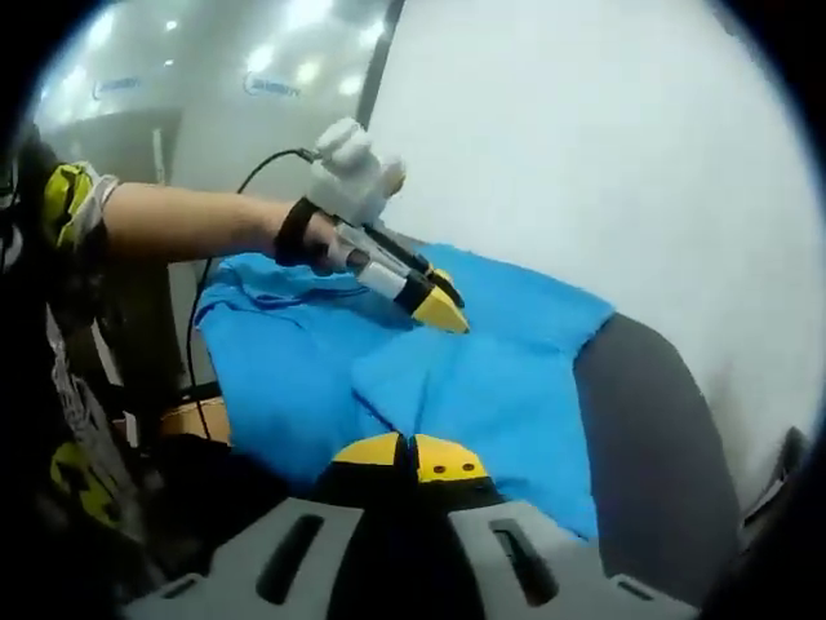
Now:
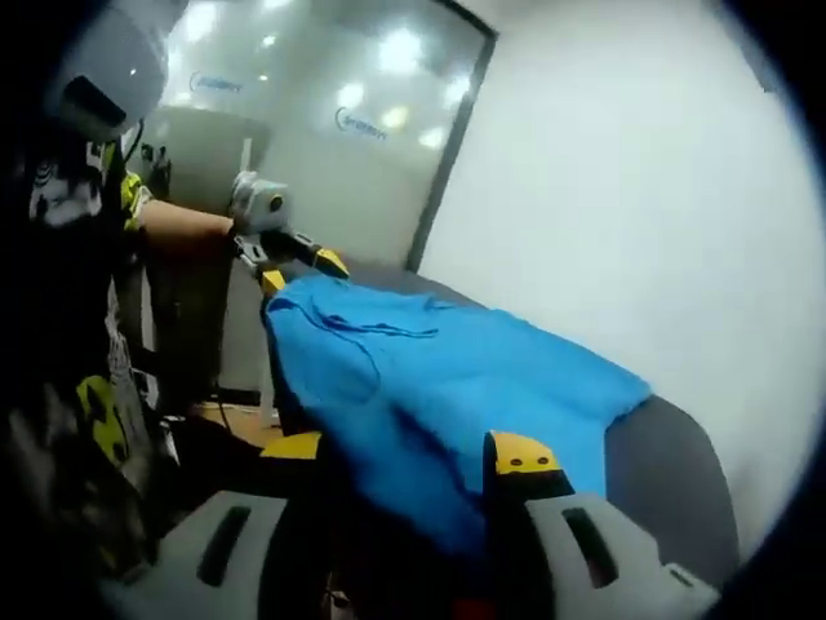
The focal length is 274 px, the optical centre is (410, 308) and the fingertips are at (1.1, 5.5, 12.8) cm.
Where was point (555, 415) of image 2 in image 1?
[516, 358]
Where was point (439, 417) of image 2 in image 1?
[388, 391]
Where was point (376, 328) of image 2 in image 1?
[308, 297]
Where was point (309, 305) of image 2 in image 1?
[238, 290]
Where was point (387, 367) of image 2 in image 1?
[326, 341]
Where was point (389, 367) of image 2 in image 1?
[327, 341]
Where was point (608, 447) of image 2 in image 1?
[579, 381]
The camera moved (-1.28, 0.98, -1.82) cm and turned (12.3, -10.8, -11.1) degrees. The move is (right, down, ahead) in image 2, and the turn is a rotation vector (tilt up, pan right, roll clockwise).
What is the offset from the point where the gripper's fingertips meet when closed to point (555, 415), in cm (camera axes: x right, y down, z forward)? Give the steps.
Same point in image 1: (516, 358)
Lens distortion: too large to triangulate
Depth by eye ≈ 19.3 cm
Right of the camera ≈ 12.1 cm
Down from the camera ≈ 8.9 cm
From the fingertips = (right, down, depth) − fingertips = (12.1, 8.9, 19.3) − (1.1, 5.5, 12.8) = (11.0, 3.4, 6.5) cm
Would closing now pinch that exact spot? no
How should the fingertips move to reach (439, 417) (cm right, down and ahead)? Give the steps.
Same point in image 1: (388, 391)
Lens distortion: too large to triangulate
Depth by eye ≈ 15.9 cm
Right of the camera ≈ 1.8 cm
Down from the camera ≈ 6.7 cm
From the fingertips = (right, down, depth) − fingertips = (1.8, 6.7, 15.9) − (1.1, 5.5, 12.8) = (0.7, 1.2, 3.1) cm
Would closing now pinch that exact spot? no
